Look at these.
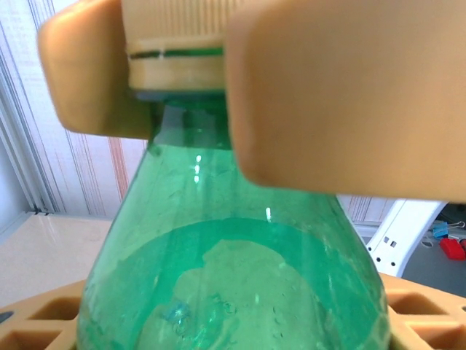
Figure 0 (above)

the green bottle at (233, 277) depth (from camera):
0.050 metres
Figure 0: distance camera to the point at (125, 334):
0.050 metres
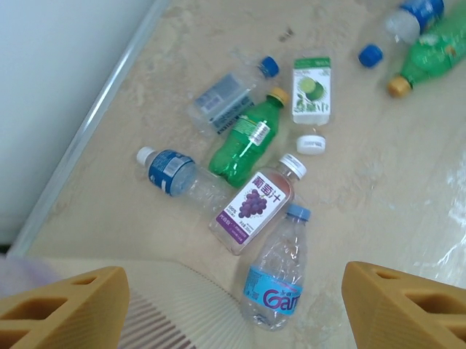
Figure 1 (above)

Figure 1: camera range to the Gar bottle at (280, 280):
0.357 metres
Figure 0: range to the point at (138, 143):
0.686 metres
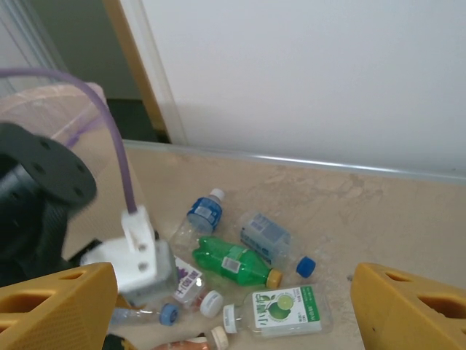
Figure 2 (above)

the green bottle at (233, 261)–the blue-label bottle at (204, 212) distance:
0.128 metres
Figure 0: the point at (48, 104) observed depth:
0.654 metres
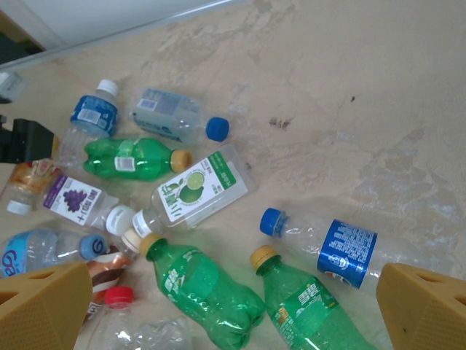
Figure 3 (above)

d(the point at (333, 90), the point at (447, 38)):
0.153 metres
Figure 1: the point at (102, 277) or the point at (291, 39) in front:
the point at (102, 277)
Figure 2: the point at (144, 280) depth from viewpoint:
0.215 metres
